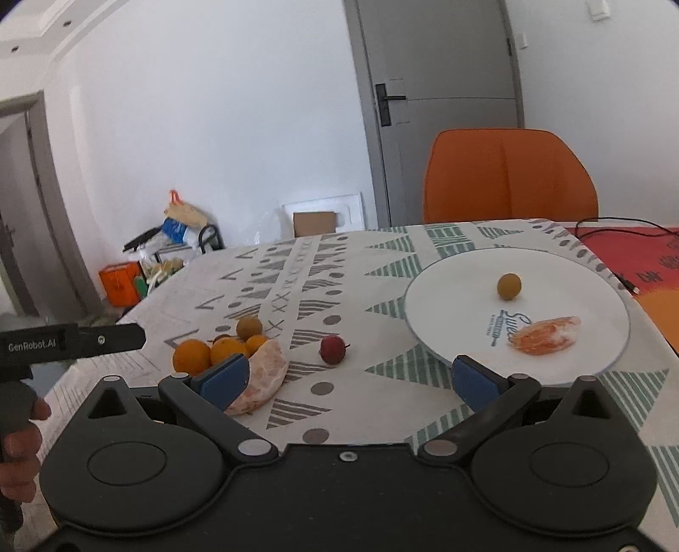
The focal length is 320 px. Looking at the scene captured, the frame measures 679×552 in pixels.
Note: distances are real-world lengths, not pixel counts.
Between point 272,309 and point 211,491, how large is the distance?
0.320m

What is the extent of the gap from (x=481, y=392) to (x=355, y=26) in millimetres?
1788

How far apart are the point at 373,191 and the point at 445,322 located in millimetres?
1512

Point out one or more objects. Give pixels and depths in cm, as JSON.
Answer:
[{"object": "soft peeled segment", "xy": [261, 378], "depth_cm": 24.0}]

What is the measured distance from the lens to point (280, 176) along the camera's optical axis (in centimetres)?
170.1

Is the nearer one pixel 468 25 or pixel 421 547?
pixel 421 547

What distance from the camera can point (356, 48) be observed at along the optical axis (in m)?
1.322

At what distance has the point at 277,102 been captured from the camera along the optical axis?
1503mm

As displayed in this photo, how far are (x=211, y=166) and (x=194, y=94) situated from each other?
481 mm

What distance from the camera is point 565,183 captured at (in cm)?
63.9

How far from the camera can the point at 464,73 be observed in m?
1.316

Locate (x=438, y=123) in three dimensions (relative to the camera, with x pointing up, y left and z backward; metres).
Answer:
(0.823, -0.469, -1.466)

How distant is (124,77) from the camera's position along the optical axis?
4.625ft

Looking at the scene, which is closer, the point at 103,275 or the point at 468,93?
the point at 468,93

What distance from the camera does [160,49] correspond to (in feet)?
4.367

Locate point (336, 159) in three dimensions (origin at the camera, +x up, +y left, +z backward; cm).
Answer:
(65.7, 6.5, -162.4)

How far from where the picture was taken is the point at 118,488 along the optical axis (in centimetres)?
3.5

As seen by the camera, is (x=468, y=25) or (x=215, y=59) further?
(x=215, y=59)
